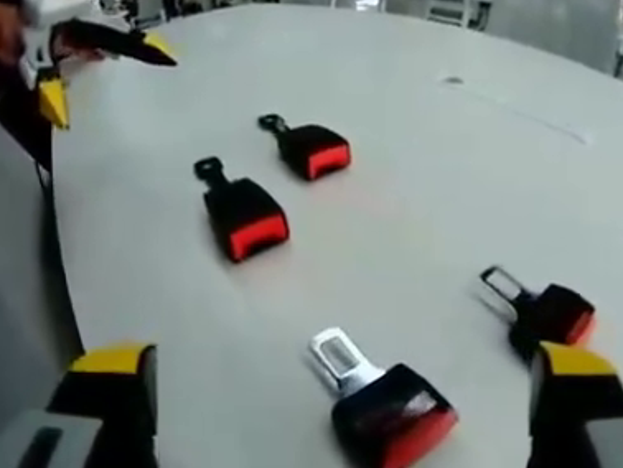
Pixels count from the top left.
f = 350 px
lens-to-point x=252, y=368 distance - 19.2 cm
depth order point x=529, y=43 vs point x=282, y=185 - farther - point x=529, y=43
camera depth of point x=330, y=434 - 16.2 cm
viewer distance to point x=281, y=73 - 56.5 cm
point x=384, y=440 vs point x=327, y=219 closest - point x=384, y=440
d(point x=252, y=368, point x=282, y=185) - 17.6 cm
